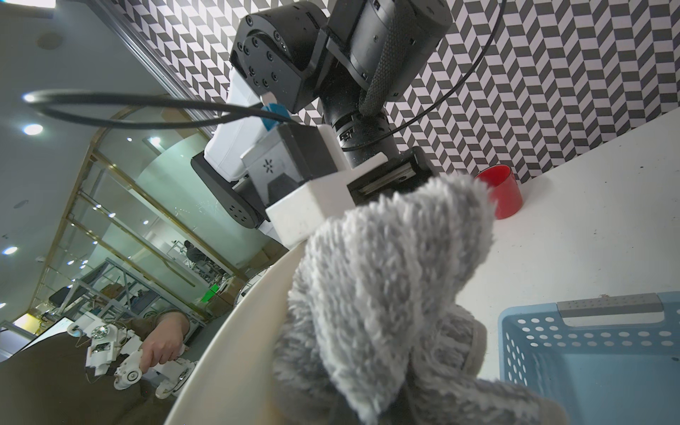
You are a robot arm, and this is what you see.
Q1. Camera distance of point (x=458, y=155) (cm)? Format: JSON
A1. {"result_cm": 61.5}

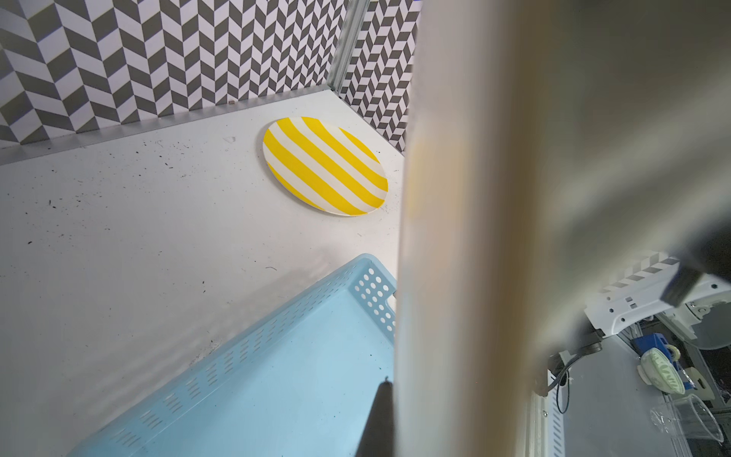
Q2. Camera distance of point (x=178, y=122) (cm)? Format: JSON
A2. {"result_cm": 42.3}

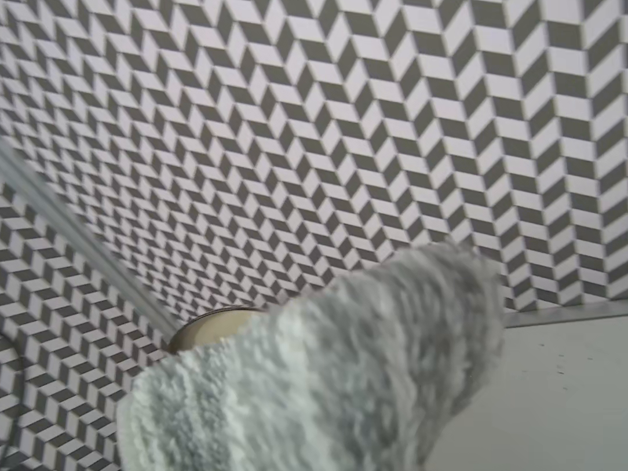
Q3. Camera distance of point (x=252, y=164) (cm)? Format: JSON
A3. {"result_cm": 47.1}

